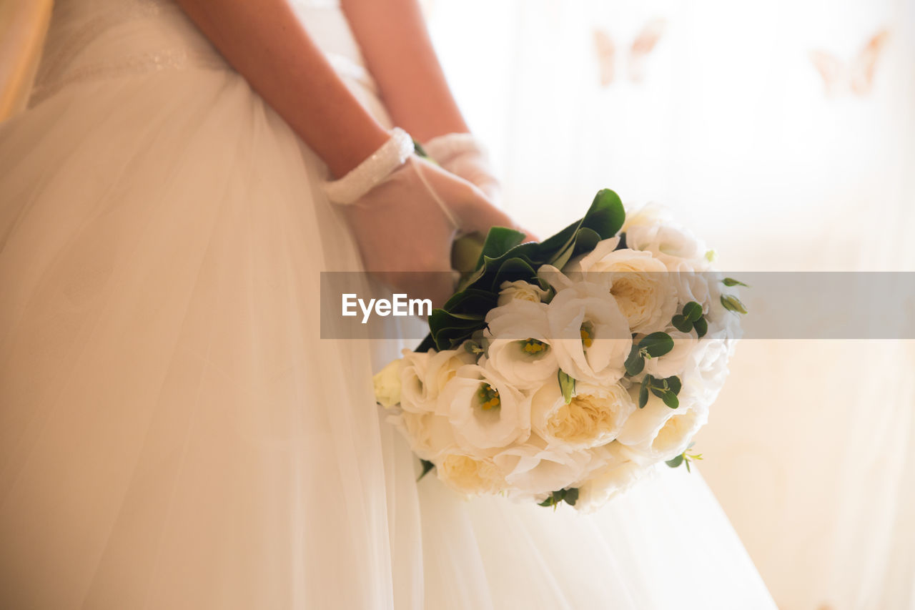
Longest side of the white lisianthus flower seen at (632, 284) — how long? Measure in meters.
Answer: Somewhere around 0.062 m.
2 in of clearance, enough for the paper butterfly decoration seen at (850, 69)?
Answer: no
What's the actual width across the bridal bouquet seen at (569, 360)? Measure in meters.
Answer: That'd be about 0.219 m.
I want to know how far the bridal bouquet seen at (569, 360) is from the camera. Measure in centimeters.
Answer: The depth is 37.6 cm.
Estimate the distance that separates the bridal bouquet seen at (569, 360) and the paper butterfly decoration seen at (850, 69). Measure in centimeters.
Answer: Roughly 71.9 cm.
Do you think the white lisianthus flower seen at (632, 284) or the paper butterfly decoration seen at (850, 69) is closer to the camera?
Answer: That's the white lisianthus flower.
